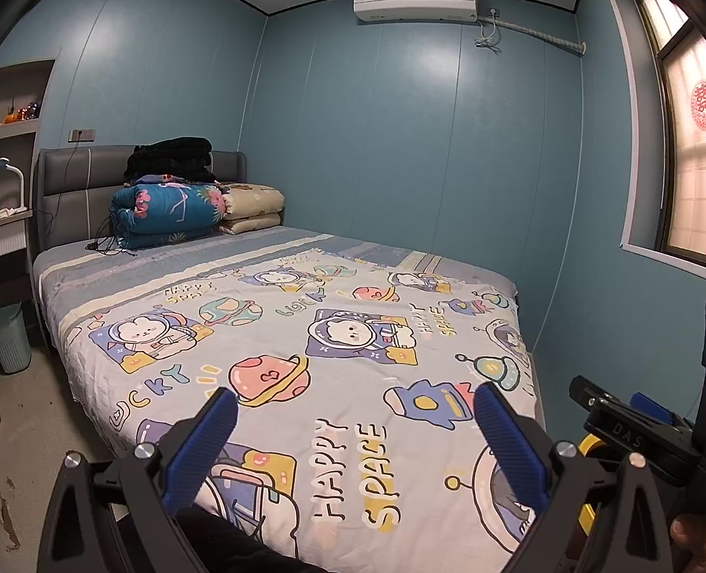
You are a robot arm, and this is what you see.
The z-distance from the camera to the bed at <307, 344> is 648 millimetres.
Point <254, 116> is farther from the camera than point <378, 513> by 2019 millimetres.
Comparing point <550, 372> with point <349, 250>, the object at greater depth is point <349, 250>.
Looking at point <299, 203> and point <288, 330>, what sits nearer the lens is point <288, 330>.
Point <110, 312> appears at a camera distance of 611 millimetres.
